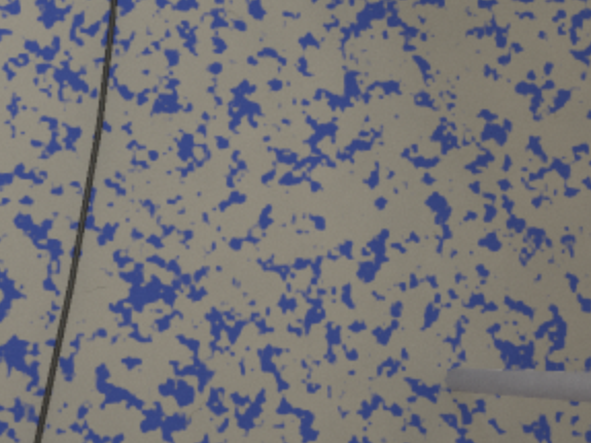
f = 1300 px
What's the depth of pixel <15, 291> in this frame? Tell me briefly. 56.9 cm from the camera.
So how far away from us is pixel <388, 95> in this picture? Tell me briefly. Its depth is about 62.1 cm.
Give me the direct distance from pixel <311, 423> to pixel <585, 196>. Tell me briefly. It comes to 17.0 cm.
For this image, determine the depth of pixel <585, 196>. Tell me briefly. Depth: 63.9 cm.
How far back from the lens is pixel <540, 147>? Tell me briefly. Its depth is about 63.6 cm.
